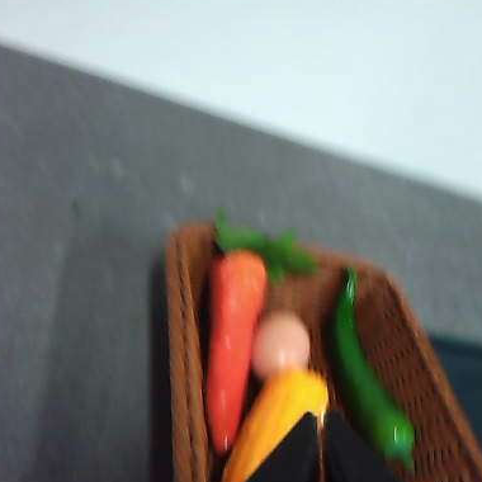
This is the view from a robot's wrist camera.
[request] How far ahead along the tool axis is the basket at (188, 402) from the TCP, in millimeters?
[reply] 161 mm.
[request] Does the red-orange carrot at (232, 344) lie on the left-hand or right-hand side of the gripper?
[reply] Left.
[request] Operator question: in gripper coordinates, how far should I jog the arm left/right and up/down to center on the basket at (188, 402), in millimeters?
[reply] 72 mm left, 94 mm down.
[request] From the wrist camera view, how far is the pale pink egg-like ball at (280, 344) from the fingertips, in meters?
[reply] 0.272 m.
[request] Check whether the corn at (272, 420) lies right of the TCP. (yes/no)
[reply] No.
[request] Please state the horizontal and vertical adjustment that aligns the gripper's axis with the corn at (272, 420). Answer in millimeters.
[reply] 30 mm left, 117 mm down.
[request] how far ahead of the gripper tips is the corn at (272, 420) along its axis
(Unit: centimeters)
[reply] 18.0 cm.
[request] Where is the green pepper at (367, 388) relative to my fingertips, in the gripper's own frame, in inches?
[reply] 1.3 in right, 5.6 in down, 10.2 in forward.
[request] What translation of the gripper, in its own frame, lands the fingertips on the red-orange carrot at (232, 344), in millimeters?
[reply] 59 mm left, 95 mm down, 235 mm forward.
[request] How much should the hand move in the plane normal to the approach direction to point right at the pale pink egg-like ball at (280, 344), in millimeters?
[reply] 29 mm left, 102 mm down.
